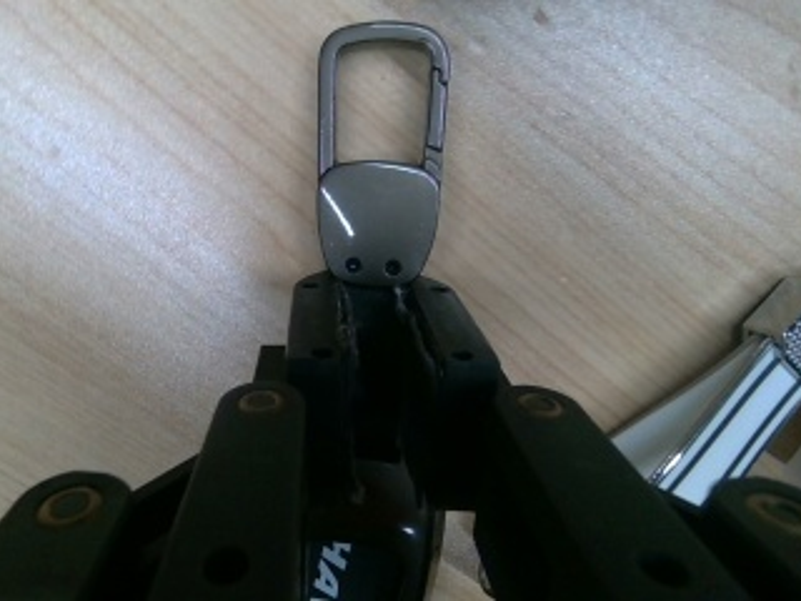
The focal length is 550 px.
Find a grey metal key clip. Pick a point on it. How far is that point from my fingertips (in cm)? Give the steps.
Where the fingertips would meet: at (367, 332), depth: about 11.2 cm
Grey metal key clip: at (379, 194), depth: about 7.8 cm
Forward = object depth - fingertip depth = 7.8 - 11.2 = -3.4 cm
Right of the fingertips: about -0.1 cm
Down from the fingertips: about -2.2 cm
Straight-line distance = sqrt(forward^2 + right^2 + down^2) = sqrt((-3.4)^2 + (-0.1)^2 + (-2.2)^2) = 4.1 cm
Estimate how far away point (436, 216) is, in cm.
7.9
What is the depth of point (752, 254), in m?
0.103
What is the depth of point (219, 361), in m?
0.110
